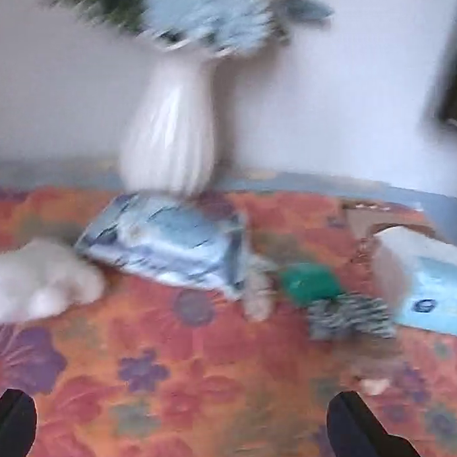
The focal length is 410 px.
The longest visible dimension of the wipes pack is 0.12m.
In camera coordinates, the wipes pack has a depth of 0.29m.
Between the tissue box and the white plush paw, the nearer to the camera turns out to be the white plush paw.
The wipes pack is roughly 0.07m across.
